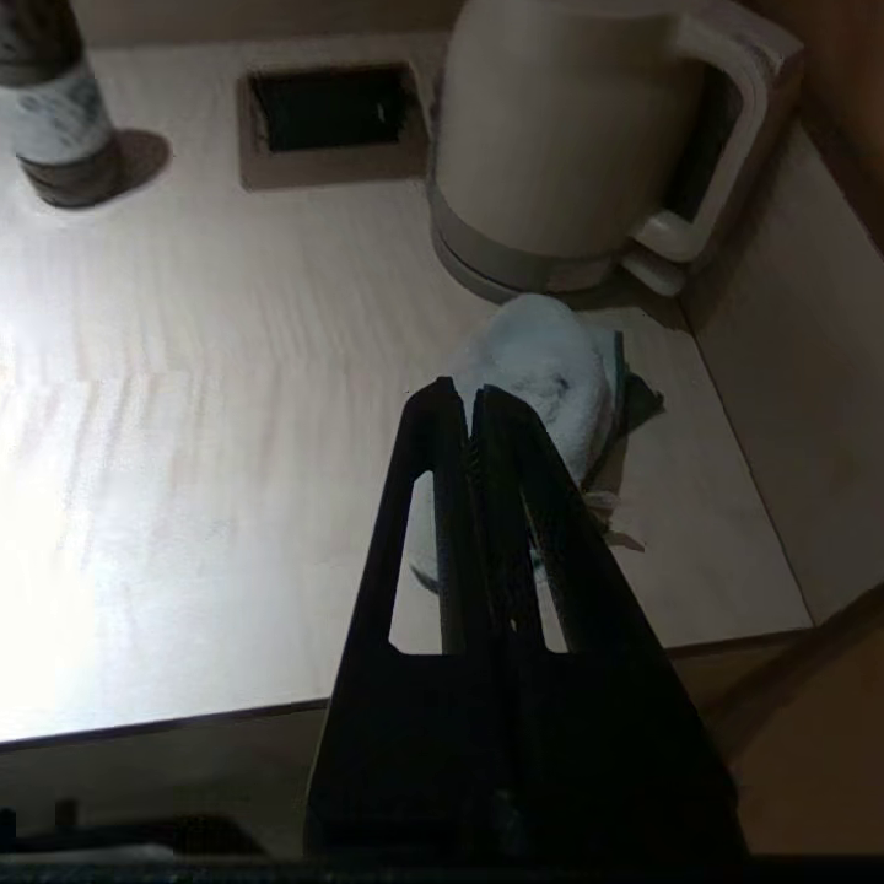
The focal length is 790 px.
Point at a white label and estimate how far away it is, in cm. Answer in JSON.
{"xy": [57, 118], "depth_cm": 47.5}
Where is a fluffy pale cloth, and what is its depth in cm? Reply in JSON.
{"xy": [537, 354], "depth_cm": 39.0}
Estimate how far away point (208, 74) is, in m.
0.607
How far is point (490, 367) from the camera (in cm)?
40.7
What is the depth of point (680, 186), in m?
0.437
